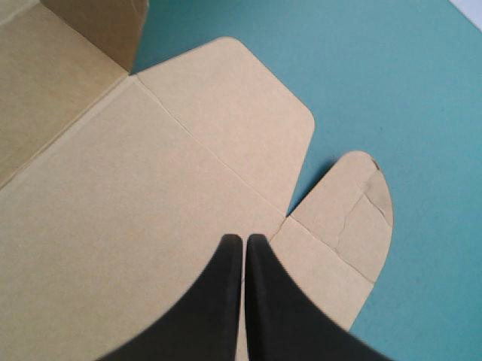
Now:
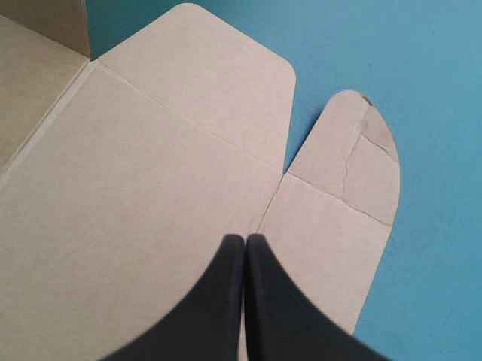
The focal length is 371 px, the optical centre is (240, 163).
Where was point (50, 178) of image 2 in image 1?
[67, 183]
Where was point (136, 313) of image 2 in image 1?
[126, 331]
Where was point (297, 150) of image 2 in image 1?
[303, 197]
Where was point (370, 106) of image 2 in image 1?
[377, 170]
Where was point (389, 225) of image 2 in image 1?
[373, 282]
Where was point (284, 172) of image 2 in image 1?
[287, 215]
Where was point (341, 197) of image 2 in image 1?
[335, 249]
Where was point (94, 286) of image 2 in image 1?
[91, 298]
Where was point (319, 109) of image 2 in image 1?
[330, 162]
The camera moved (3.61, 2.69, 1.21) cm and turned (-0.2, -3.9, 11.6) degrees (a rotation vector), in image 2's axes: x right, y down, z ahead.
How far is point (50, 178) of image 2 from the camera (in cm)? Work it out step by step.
Same point in image 1: (67, 183)
Lens distortion: small
Corrected for the turn = (67, 183) rotated by (0.2, 3.9, -11.6) degrees = (104, 212)
Disparity in x = 104 - 50 = 54 px
Pixels from centre = 104 - 240 = -136 px
Depth = (focal length * move right - pixels from centre * move ahead) / disparity = (371 * 3.61 - (-136) * 1.21) / 54 = (1339.31 - (-164.56)) / 54 = 1503.87 / 54 = 27.8 cm
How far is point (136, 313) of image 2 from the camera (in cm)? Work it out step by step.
Same point in image 1: (126, 331)
Lens distortion: small
Corrected for the turn = (126, 331) rotated by (0.2, 3.9, -11.6) degrees = (188, 344)
Disparity in x = 188 - 136 = 52 px
Pixels from centre = 188 - 240 = -52 px
Depth = (focal length * move right - pixels from centre * move ahead) / disparity = (371 * 3.61 - (-52) * 1.21) / 52 = (1339.31 - (-62.92)) / 52 = 1402.23 / 52 = 27.0 cm
